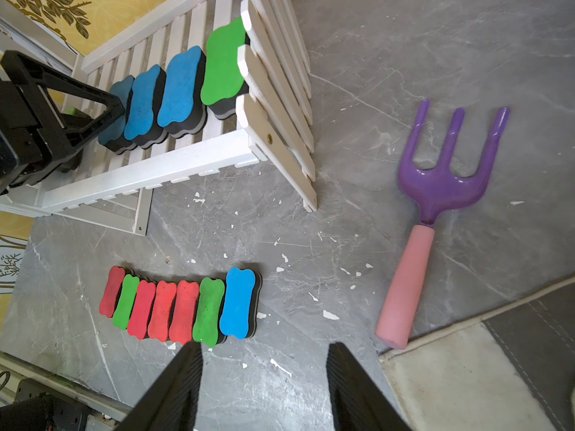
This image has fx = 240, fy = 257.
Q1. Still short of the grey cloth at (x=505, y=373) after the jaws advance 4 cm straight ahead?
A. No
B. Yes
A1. B. Yes

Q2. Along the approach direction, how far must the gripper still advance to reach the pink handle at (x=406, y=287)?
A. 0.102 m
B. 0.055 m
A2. A. 0.102 m

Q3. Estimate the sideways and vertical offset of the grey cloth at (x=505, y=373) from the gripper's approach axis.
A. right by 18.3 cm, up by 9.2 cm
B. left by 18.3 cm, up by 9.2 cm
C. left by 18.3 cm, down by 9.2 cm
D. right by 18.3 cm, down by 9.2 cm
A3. D. right by 18.3 cm, down by 9.2 cm

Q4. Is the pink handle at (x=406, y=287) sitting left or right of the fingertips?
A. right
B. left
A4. A. right

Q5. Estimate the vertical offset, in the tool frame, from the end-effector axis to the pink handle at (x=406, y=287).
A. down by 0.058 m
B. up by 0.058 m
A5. A. down by 0.058 m

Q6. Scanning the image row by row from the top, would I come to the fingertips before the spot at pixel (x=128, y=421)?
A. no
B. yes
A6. B. yes

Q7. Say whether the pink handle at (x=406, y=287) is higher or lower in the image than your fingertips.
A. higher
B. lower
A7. A. higher

